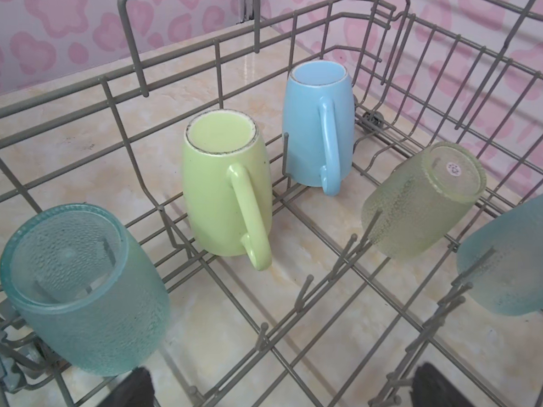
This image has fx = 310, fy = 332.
How wide must the gripper open to fit around the lime-green cup at column 226, row 167? (Unit: mm) Format: JSON
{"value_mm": 71}

Which one's nearer, the light-blue mug at column 317, row 108 or the lime-green cup at column 226, row 167? Format: JSON
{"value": "lime-green cup"}

Is the light-blue mug at column 317, row 108 small enough across to fit a 140 mm opening? Format: JSON
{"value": true}

